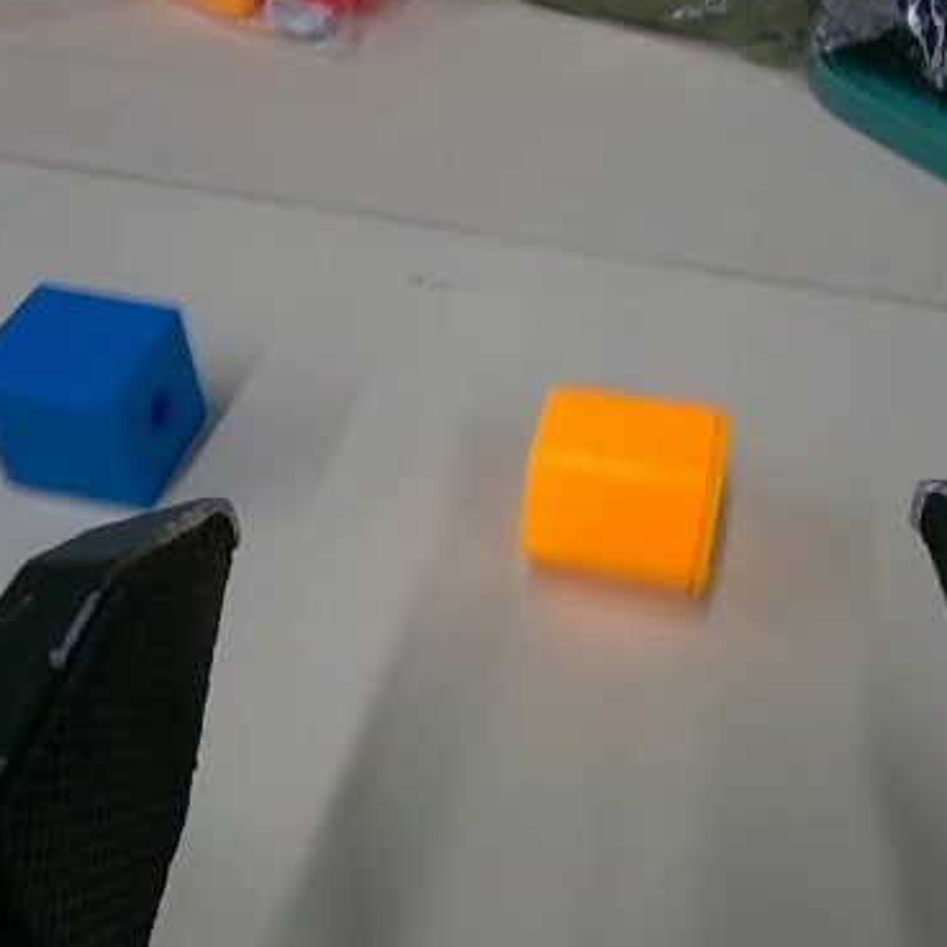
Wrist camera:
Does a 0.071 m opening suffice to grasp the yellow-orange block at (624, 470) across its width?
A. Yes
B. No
A
